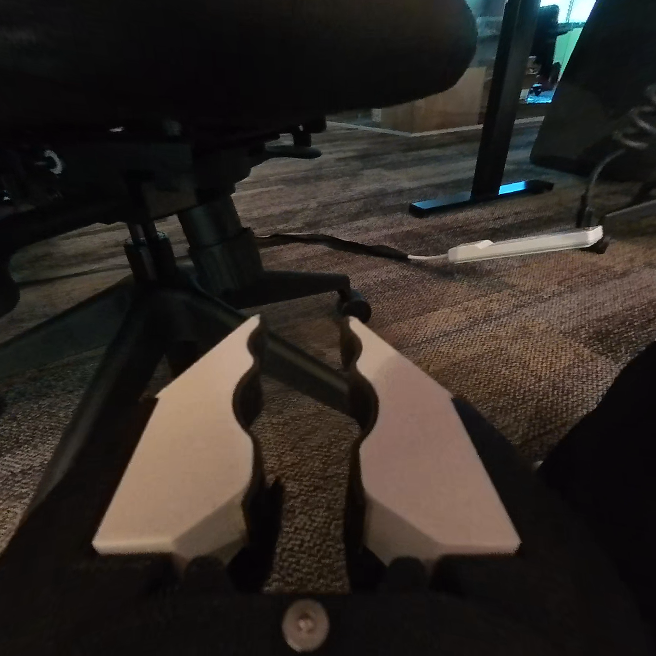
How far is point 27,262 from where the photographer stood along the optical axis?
3.667 ft

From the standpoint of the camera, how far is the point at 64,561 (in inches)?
2.19

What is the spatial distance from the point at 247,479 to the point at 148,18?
6.56 inches

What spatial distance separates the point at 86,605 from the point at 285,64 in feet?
0.702

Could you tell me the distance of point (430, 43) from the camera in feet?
0.833

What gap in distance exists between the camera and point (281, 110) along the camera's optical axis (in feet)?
0.742

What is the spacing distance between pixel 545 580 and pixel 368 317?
27.42 inches

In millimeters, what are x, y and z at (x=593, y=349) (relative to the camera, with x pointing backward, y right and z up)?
(-669, 440, -41)

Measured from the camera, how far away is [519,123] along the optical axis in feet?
10.401

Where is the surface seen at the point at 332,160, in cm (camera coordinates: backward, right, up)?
(-223.5, 1.7, 90.5)

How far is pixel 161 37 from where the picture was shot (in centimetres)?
15.5

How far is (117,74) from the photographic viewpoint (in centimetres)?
16.5

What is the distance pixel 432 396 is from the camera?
0.095m

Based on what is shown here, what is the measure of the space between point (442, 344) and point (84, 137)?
58.2cm

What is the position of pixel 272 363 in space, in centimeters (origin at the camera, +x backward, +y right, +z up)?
(-42.4, -6.2, -4.2)

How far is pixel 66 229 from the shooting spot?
0.300 metres
